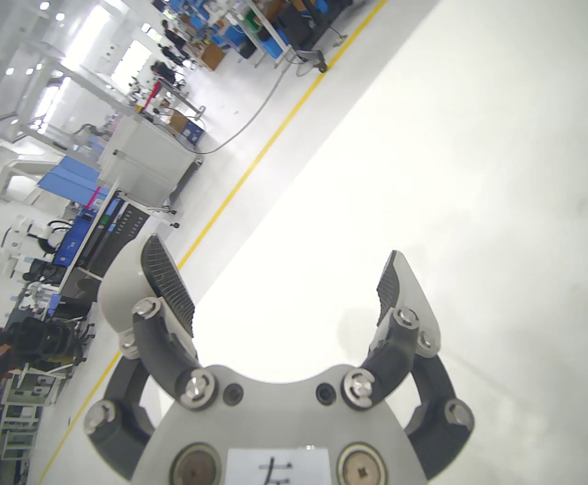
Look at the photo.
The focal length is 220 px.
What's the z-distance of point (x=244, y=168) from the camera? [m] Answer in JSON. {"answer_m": 2.12}
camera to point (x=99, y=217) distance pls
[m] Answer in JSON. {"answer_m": 2.22}
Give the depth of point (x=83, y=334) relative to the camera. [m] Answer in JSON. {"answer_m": 3.47}
